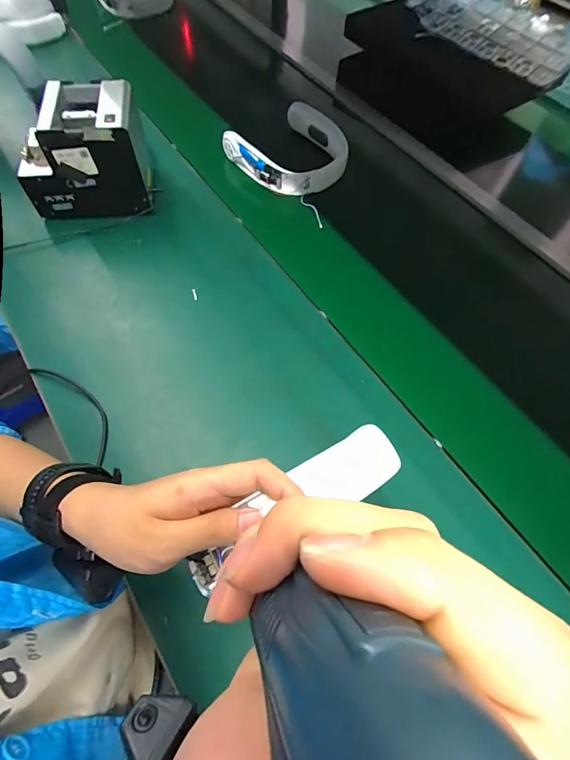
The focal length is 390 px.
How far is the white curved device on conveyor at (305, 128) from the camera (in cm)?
73.2
